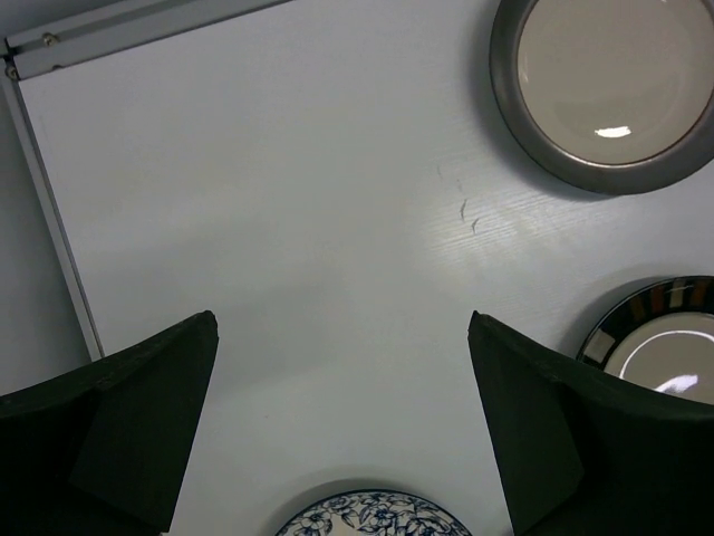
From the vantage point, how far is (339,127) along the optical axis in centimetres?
38.5

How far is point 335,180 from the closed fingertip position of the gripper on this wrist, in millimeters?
257

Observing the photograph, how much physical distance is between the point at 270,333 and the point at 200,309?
2.64 inches

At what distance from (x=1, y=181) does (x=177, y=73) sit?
0.668 ft

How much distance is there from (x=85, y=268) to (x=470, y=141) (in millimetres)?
364

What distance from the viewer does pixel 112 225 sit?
39.1 cm

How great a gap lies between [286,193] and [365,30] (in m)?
0.158

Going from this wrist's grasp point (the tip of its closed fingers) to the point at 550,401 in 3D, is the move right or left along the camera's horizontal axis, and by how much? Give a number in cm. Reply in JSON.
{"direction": "right", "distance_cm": 4.5}

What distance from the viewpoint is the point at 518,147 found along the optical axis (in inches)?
15.13

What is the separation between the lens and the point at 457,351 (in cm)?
39.3

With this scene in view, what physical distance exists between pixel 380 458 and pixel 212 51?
15.53 inches

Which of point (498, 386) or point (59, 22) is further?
point (59, 22)

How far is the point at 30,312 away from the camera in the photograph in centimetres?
41.4

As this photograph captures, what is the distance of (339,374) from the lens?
1.298 feet

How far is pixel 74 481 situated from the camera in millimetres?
76

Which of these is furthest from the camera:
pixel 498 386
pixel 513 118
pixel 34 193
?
pixel 34 193

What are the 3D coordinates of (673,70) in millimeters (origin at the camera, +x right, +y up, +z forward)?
(268, 169, 371)

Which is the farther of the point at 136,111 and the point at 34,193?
the point at 34,193

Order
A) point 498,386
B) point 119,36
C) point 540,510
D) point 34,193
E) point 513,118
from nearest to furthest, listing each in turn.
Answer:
point 540,510 → point 498,386 → point 513,118 → point 119,36 → point 34,193

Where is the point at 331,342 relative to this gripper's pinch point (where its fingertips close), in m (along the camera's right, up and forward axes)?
(-0.020, -0.048, 0.245)

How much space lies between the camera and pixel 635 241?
387 millimetres

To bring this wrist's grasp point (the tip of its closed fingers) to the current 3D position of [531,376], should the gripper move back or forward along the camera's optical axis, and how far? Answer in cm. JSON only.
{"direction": "back", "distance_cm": 5.3}

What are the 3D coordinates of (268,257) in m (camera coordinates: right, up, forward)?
(-0.083, 0.010, 0.391)

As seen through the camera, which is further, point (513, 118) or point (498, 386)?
point (513, 118)

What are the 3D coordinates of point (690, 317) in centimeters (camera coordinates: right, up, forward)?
(28.8, -4.3, 37.8)

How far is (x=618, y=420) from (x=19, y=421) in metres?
0.089

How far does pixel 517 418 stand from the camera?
0.346ft
